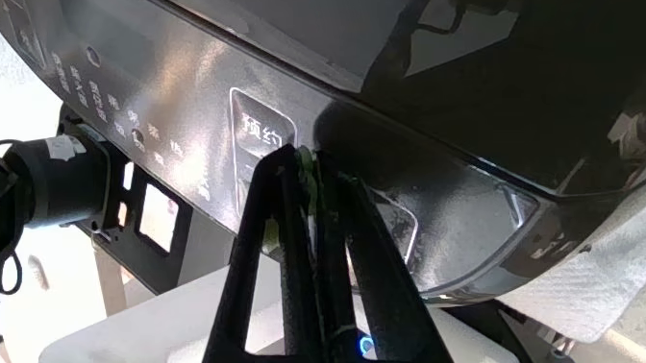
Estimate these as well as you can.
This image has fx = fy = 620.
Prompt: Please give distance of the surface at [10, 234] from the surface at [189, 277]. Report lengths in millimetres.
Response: 163 millimetres

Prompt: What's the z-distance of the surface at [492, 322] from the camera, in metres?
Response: 0.407 metres

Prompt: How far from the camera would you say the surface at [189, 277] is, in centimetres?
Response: 54.3 centimetres

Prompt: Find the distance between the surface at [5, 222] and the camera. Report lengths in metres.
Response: 0.512 metres

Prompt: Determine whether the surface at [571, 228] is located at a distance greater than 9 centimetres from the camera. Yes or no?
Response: yes

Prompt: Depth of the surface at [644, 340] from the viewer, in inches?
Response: 13.5 inches

